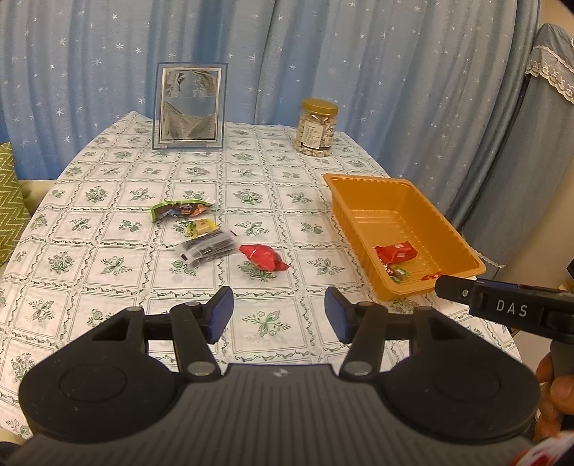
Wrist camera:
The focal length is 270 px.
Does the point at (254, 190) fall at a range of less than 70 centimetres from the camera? Yes
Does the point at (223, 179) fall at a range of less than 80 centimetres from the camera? Yes
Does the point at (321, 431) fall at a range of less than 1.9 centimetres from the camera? No
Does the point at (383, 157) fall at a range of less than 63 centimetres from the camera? No
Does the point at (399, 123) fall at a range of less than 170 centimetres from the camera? Yes
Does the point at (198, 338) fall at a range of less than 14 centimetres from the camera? Yes
